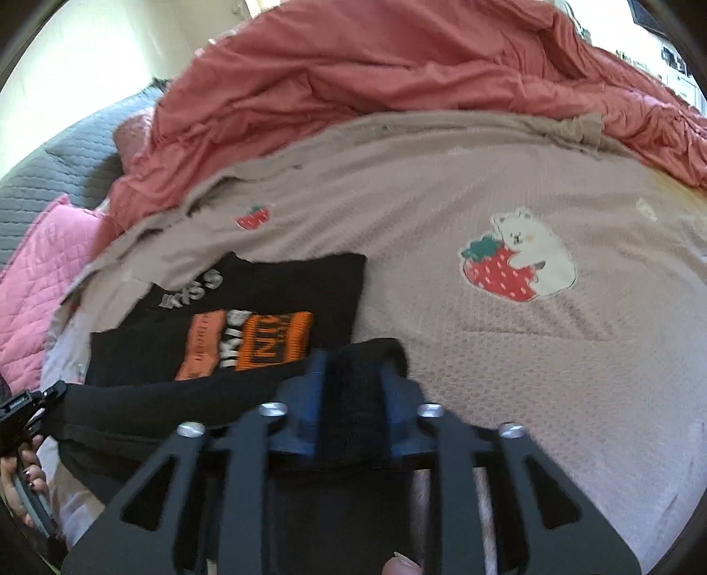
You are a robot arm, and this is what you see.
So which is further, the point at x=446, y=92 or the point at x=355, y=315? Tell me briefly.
The point at x=446, y=92, I'd say.
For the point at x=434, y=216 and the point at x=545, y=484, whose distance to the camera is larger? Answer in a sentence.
That would be the point at x=434, y=216.
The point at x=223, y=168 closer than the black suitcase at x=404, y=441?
I can't see the black suitcase here.
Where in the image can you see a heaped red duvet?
x=397, y=67
